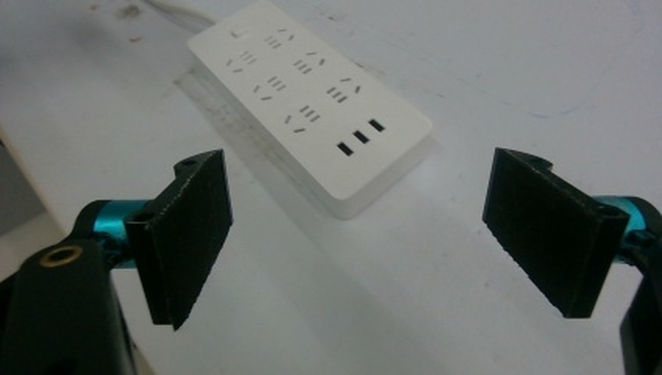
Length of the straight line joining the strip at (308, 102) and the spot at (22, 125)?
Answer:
roughly 27.3 centimetres
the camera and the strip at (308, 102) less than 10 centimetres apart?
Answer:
nope
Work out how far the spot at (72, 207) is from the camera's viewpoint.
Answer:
roughly 25.8 centimetres
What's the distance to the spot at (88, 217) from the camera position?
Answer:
roughly 8.2 centimetres
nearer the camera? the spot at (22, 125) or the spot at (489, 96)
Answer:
the spot at (489, 96)
